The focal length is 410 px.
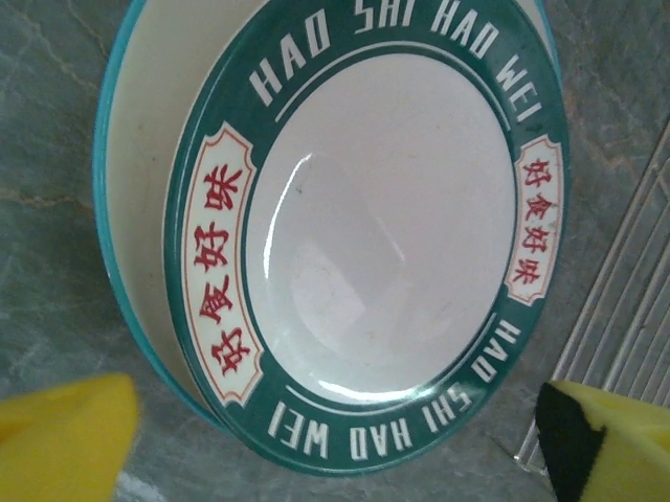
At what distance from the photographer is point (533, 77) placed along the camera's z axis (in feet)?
0.550

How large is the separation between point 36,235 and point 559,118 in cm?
20.3

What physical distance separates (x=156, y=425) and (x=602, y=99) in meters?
0.296

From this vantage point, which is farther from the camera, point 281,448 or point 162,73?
point 281,448

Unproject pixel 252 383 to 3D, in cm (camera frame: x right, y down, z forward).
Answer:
(-2.4, 4.0, 12.6)

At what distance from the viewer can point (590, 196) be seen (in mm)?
268

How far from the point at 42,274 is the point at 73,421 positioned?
0.056 meters

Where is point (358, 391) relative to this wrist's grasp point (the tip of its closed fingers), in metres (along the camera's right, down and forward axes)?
(0.010, 0.020, 0.066)

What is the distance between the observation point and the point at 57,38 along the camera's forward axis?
0.105 m

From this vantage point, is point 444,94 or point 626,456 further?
point 444,94

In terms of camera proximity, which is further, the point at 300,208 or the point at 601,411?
the point at 300,208

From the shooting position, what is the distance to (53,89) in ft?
0.349

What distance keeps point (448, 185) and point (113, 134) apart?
0.125 m

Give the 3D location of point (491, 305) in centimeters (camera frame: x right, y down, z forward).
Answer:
(7.7, 2.6, 19.5)

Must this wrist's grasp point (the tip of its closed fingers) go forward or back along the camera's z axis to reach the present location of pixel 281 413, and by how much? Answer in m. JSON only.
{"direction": "forward", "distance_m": 0.039}

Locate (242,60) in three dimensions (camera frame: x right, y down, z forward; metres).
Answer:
(-0.022, -0.048, 0.103)

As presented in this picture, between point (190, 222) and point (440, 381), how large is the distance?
0.430 ft

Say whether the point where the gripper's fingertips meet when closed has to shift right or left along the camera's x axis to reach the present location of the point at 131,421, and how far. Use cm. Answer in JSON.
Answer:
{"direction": "left", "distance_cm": 4.7}

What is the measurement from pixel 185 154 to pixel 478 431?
0.782 ft

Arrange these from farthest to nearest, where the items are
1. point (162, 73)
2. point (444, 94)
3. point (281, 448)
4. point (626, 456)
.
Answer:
point (444, 94)
point (281, 448)
point (162, 73)
point (626, 456)

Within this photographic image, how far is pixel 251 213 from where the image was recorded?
0.124 meters

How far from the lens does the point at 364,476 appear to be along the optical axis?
203mm

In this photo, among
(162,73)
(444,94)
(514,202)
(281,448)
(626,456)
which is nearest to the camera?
(626,456)

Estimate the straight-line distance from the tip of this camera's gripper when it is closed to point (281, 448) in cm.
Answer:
4.8

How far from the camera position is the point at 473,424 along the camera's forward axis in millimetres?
246

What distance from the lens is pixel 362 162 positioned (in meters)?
0.146

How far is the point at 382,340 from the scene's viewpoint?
167 mm
